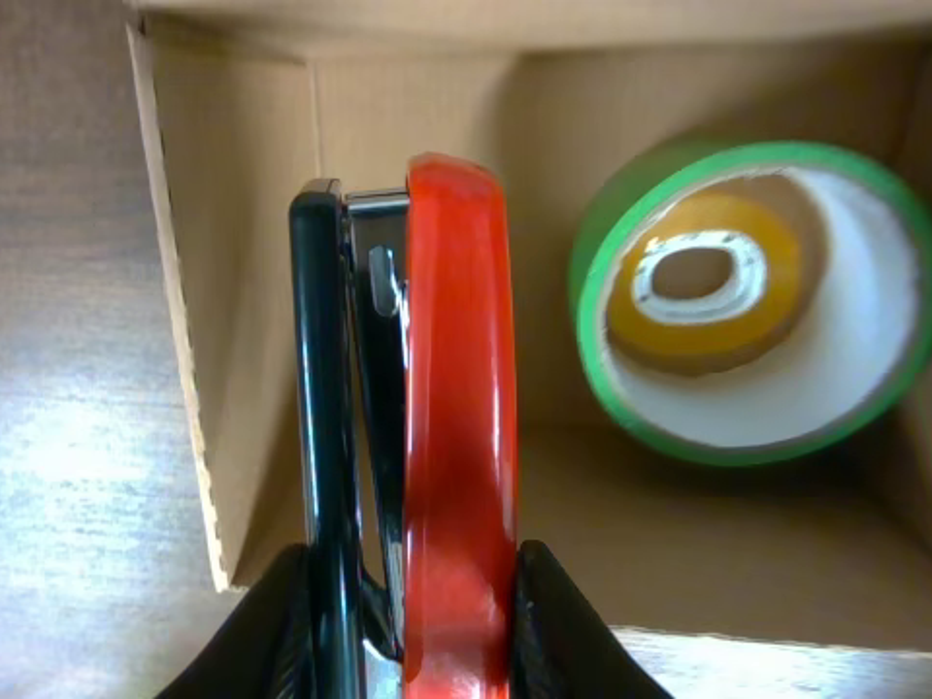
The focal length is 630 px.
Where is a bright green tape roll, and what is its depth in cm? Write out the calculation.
Position in the image: (682, 166)
Edges: (758, 144), (758, 463)
Apparent span = 463 − 144 = 319 px
Real span ≈ 8.8 cm
Depth = focal length × real span ÷ apparent span = 630 × 8.8 ÷ 319 = 17.4 cm
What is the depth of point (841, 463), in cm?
20.5
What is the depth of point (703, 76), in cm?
19.1
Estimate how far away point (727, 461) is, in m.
0.183
